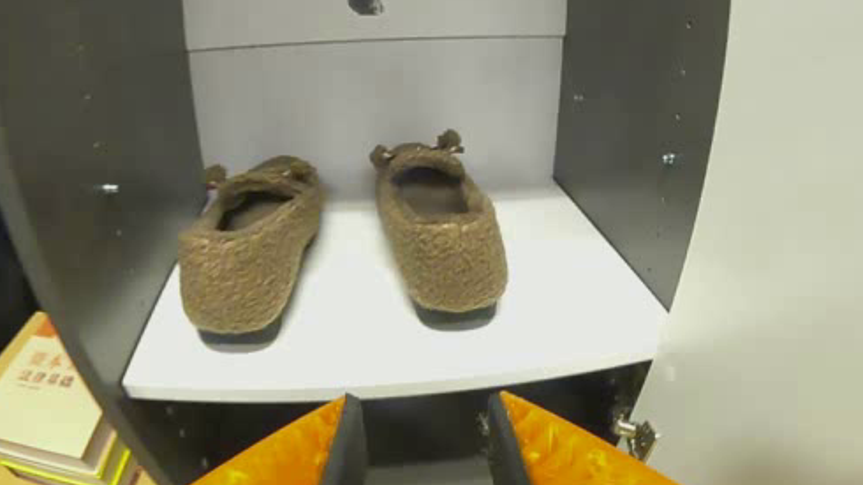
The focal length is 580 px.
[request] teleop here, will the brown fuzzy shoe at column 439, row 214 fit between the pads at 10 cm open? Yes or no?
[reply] yes
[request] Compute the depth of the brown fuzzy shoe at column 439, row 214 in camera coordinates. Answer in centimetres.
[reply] 36.0 cm
